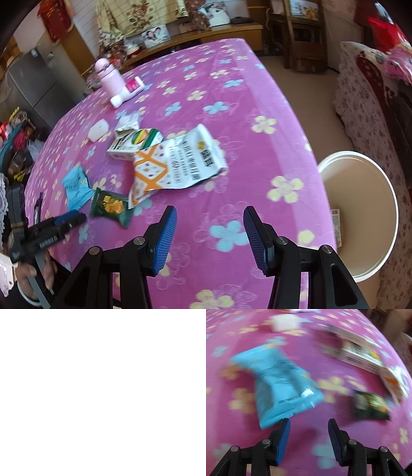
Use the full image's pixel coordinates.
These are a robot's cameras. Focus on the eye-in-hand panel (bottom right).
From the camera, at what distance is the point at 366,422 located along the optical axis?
0.149 m

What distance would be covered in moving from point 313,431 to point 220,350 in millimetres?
242

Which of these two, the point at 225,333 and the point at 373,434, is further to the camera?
the point at 225,333

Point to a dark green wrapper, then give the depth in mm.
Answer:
[370, 405], 139 mm

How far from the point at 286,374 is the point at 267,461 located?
0.325ft

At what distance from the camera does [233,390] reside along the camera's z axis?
0.132 m

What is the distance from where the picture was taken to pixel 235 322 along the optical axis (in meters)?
0.223

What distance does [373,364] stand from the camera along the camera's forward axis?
18.7 centimetres

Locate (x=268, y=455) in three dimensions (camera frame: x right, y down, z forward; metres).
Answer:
(-0.028, 0.044, 0.063)

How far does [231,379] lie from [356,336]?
235 millimetres

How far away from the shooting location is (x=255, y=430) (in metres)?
0.115

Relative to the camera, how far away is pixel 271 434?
0.291 ft

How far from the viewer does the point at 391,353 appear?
30.5 centimetres

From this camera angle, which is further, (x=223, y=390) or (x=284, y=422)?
(x=223, y=390)

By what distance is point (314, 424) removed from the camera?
13.4cm

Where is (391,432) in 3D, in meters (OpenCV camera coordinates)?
(0.152, 0.072, 0.148)

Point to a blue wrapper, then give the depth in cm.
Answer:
(282, 382), 12.4 cm

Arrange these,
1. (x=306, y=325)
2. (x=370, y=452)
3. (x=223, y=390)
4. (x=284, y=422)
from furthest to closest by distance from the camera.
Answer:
(x=306, y=325), (x=223, y=390), (x=284, y=422), (x=370, y=452)

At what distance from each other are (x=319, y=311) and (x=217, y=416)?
0.444m
